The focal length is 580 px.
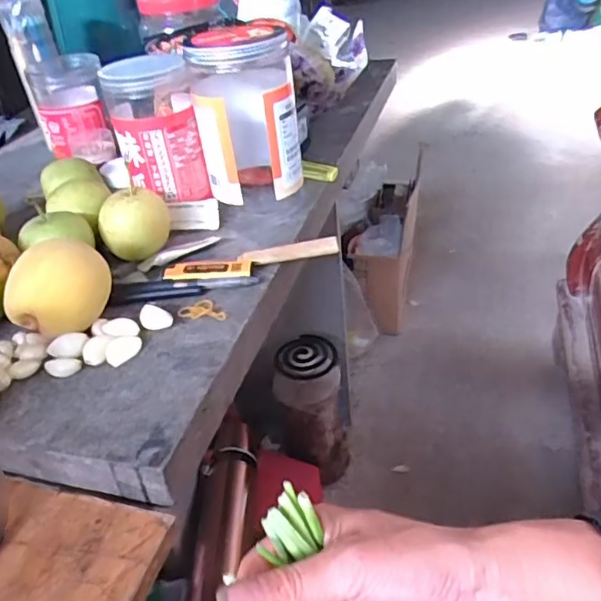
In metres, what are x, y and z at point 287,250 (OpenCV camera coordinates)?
(-0.012, -0.045, 0.524)

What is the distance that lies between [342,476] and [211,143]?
680 mm

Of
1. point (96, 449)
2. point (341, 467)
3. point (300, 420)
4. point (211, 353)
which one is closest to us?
point (96, 449)

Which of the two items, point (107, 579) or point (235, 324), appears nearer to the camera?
point (107, 579)

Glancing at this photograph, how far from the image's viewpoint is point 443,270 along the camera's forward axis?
1.651m

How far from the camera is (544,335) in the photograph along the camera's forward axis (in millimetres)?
1328

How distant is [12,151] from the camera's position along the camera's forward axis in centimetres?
85.2

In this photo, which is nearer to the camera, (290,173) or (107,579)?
(107,579)

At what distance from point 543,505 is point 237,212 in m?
0.756

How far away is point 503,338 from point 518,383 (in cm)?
14.7

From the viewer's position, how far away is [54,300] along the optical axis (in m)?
0.425

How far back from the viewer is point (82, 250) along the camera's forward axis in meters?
0.447

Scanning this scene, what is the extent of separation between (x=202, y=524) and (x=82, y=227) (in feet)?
1.613

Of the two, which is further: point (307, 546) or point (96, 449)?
point (96, 449)

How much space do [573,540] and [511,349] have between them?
3.472ft

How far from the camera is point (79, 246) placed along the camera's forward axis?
0.447 meters

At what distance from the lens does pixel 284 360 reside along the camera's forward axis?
0.878m

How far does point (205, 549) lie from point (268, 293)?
458 millimetres

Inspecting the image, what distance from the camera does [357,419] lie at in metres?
1.167

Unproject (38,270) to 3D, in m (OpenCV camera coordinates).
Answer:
(-0.188, -0.022, 0.417)

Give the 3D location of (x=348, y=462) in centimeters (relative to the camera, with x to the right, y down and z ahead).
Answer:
(8.6, 28.9, 103.7)

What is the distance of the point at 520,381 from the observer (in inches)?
47.58

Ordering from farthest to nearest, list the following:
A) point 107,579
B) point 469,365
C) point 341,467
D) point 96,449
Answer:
point 469,365
point 341,467
point 96,449
point 107,579
